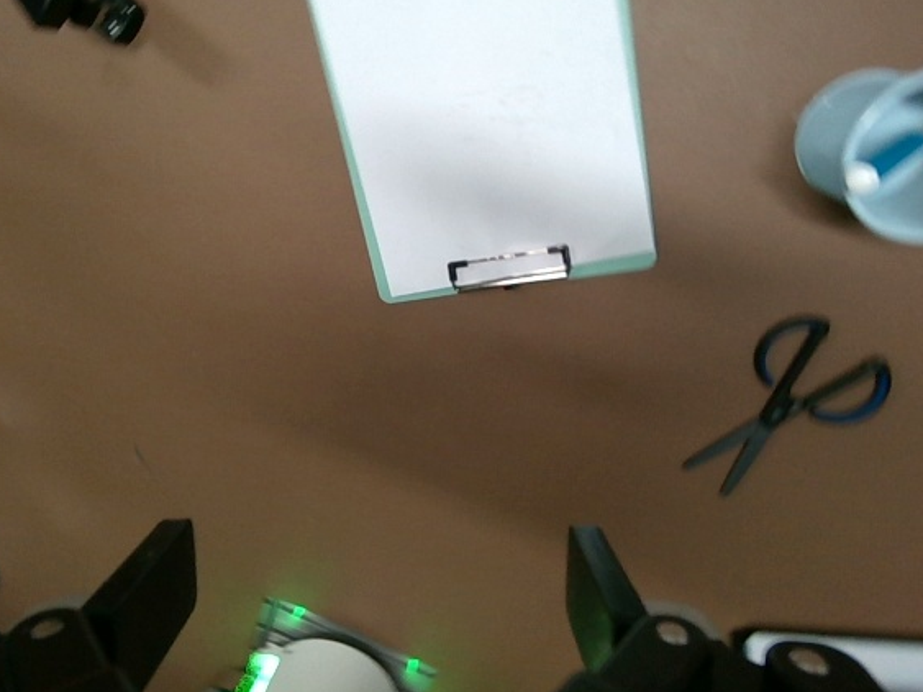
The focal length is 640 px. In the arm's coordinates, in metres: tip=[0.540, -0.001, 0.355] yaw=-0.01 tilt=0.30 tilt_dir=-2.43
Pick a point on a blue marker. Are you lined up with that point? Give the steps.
Blue marker: at (863, 176)
Spot straight below the gripper: (515, 247)
Offset right in the picture: about 0.187 m
Offset up in the picture: about 0.071 m
Picture right, in the arm's axes = (cos(yaw), sin(yaw)) = (cos(-0.01), sin(-0.01)) = (1.000, -0.010)
Picture up, in the arm's axes = (-sin(yaw), cos(yaw)) = (0.010, 1.000)
Move = offset right * picture right + offset up * picture up = 0.187 * (1.000, -0.010) + 0.071 * (0.010, 1.000) = (0.188, 0.069) m
New position = tip + move = (0.540, -0.001) + (0.188, 0.069) = (0.728, 0.068) m
Length of the move = sqrt(0.188^2 + 0.069^2) = 0.200 m
Lined up (within 0.02 m)? 0.200 >= 0.02, so no
